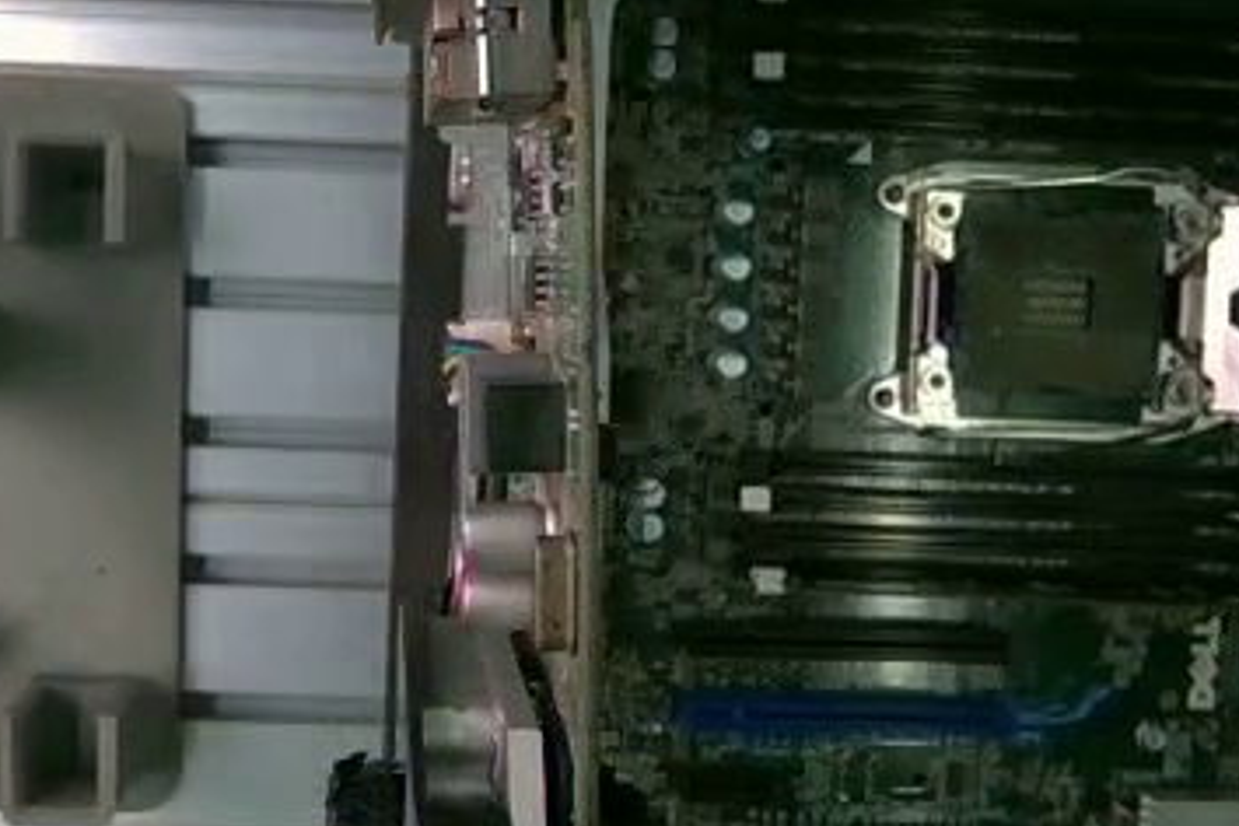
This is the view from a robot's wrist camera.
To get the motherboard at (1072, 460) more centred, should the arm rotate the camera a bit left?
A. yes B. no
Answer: B.
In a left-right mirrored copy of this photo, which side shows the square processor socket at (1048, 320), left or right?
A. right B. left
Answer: B.
